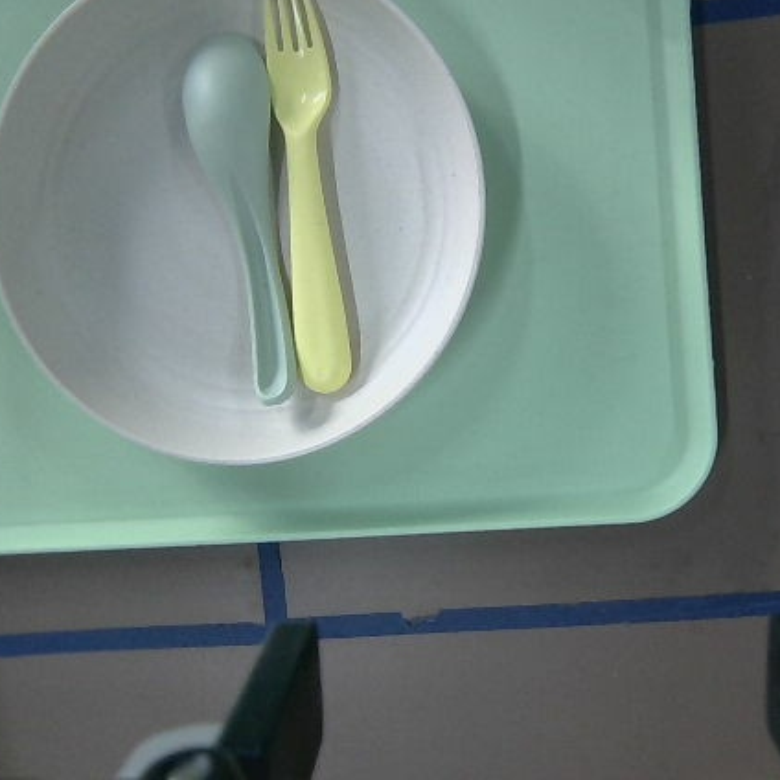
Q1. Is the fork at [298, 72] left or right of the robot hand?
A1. Should be left.

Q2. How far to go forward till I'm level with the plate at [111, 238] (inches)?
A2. The plate at [111, 238]: 8.0 inches.

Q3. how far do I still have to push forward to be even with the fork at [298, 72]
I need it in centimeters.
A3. 19.2 centimeters in the pointing direction.

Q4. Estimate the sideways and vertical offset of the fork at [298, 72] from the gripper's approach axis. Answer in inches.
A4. The gripper should go 3.3 inches to the left and 5.7 inches up.

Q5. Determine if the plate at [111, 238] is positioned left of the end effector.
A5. yep

